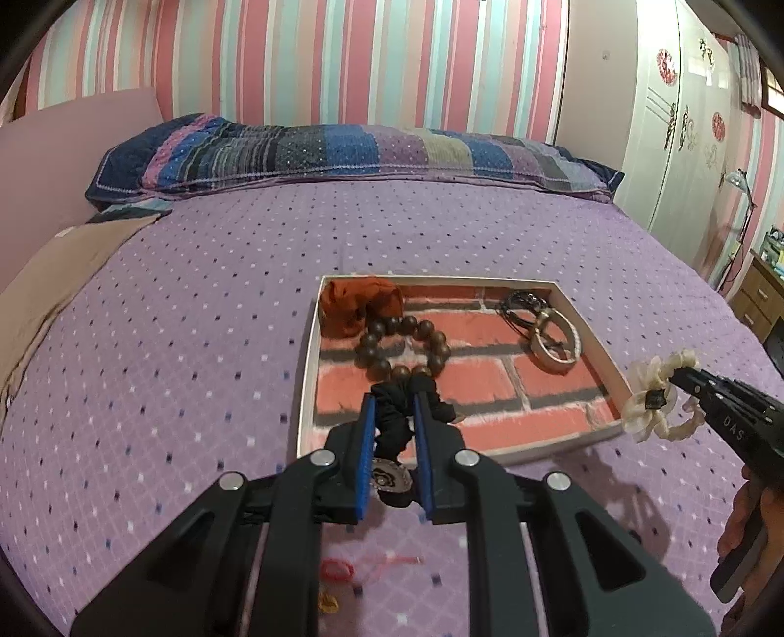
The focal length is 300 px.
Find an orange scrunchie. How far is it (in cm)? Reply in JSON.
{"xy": [347, 302], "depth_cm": 30.9}
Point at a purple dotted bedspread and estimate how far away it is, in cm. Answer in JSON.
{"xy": [159, 385], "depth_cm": 25.4}
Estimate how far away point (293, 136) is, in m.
0.89
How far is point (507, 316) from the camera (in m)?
0.39
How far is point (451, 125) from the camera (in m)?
1.37
